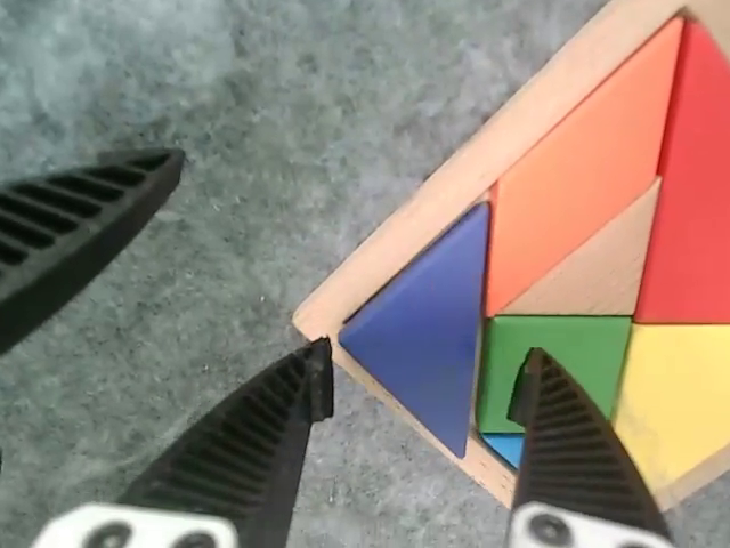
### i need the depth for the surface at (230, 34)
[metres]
0.120 metres, roughly.

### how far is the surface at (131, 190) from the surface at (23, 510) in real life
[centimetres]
~14.4 centimetres

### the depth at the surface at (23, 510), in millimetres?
Looks like 166 millimetres.

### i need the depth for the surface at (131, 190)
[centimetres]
It's 8.1 centimetres away.

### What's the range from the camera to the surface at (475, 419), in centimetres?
Its depth is about 14.3 centimetres.

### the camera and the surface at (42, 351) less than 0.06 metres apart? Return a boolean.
false

